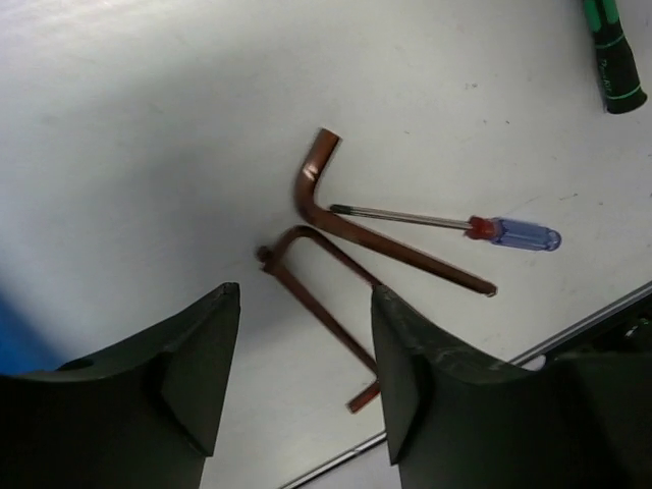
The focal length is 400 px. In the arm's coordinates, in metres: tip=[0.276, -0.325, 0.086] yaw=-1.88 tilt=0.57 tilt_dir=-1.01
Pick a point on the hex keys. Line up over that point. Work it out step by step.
Hex keys: at (382, 241)
Going straight down, the gripper lands at: (257, 224)
Offset right in the picture ≈ 0.071 m
Offset up in the picture ≈ -0.019 m
Picture right, in the arm's axes = (cos(yaw), sin(yaw)) = (cos(-1.88), sin(-1.88)) = (-0.304, -0.953)
Picture up, in the arm's axes = (-sin(yaw), cos(yaw)) = (0.953, -0.304)
Move = offset right * picture right + offset up * picture up = 0.071 * (-0.304, -0.953) + (-0.019) * (0.953, -0.304) = (-0.040, -0.062) m
Target = tip + move = (0.276, -0.325) + (-0.040, -0.062) = (0.236, -0.387) m
Distance to move = sqrt((-0.040)^2 + (-0.062)^2) = 0.074 m
Lined up already (within 0.02 m)? 0.074 >= 0.02, so no
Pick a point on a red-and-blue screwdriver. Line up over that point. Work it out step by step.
Red-and-blue screwdriver: at (509, 232)
Going straight down, the gripper lands at: (257, 224)
Offset right in the picture ≈ 0.161 m
Offset up in the picture ≈ -0.025 m
Picture right, in the arm's axes = (cos(yaw), sin(yaw)) = (cos(-1.88), sin(-1.88)) = (-0.304, -0.953)
Picture up, in the arm's axes = (-sin(yaw), cos(yaw)) = (0.953, -0.304)
Move = offset right * picture right + offset up * picture up = 0.161 * (-0.304, -0.953) + (-0.025) * (0.953, -0.304) = (-0.073, -0.146) m
Target = tip + move = (0.276, -0.325) + (-0.073, -0.146) = (0.203, -0.471) m
Distance to move = sqrt((-0.073)^2 + (-0.146)^2) = 0.163 m
Lined up already (within 0.02 m)? 0.163 >= 0.02, so no
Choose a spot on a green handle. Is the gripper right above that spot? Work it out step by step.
Green handle: at (611, 56)
Going straight down, the gripper lands at: (257, 224)
Offset right in the picture ≈ 0.204 m
Offset up in the picture ≈ 0.079 m
Picture right, in the arm's axes = (cos(yaw), sin(yaw)) = (cos(-1.88), sin(-1.88)) = (-0.304, -0.953)
Picture up, in the arm's axes = (-sin(yaw), cos(yaw)) = (0.953, -0.304)
Move = offset right * picture right + offset up * picture up = 0.204 * (-0.304, -0.953) + 0.079 * (0.953, -0.304) = (0.013, -0.218) m
Target = tip + move = (0.276, -0.325) + (0.013, -0.218) = (0.289, -0.543) m
Distance to move = sqrt(0.013^2 + (-0.218)^2) = 0.218 m
Lined up (within 0.02 m)? 0.218 >= 0.02, so no
